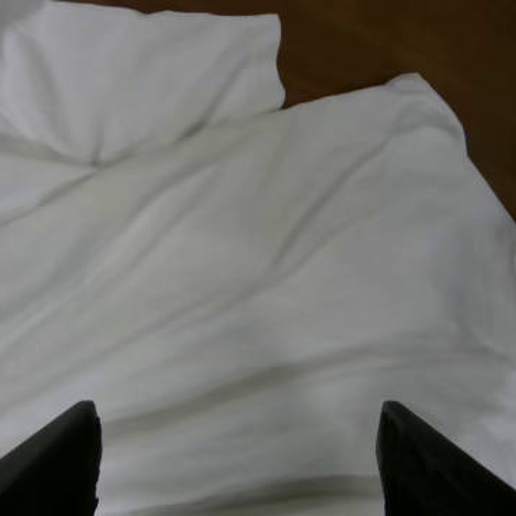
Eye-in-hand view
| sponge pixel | no sponge visible |
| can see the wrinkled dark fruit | no |
